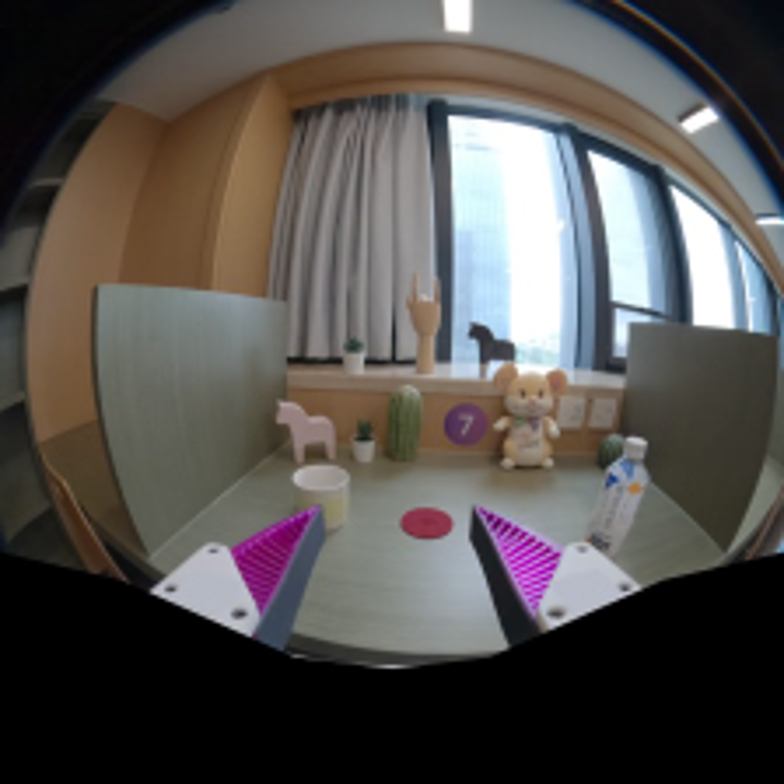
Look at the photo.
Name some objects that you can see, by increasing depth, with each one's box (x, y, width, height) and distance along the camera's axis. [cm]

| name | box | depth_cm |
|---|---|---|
| plastic bottle | [588, 438, 63, 118] | 26.4 |
| red round coaster | [399, 508, 53, 31] | 49.1 |
| white cup | [290, 466, 60, 66] | 52.0 |
| green cactus | [598, 434, 25, 35] | 63.3 |
| mouse plush toy | [494, 364, 73, 105] | 66.2 |
| pink horse figurine | [276, 402, 60, 60] | 71.1 |
| green cactus | [388, 385, 36, 77] | 72.0 |
| white wall socket | [588, 399, 28, 31] | 73.5 |
| green cactus | [357, 420, 17, 21] | 74.2 |
| white wall socket | [556, 396, 32, 34] | 74.2 |
| small potted plant | [354, 420, 20, 42] | 74.5 |
| purple round sign | [444, 402, 42, 42] | 80.0 |
| small potted plant | [343, 336, 21, 38] | 81.0 |
| black horse figurine | [469, 322, 45, 56] | 81.2 |
| wooden hand model | [406, 273, 35, 101] | 84.3 |
| gray curtain | [270, 94, 164, 266] | 100.3 |

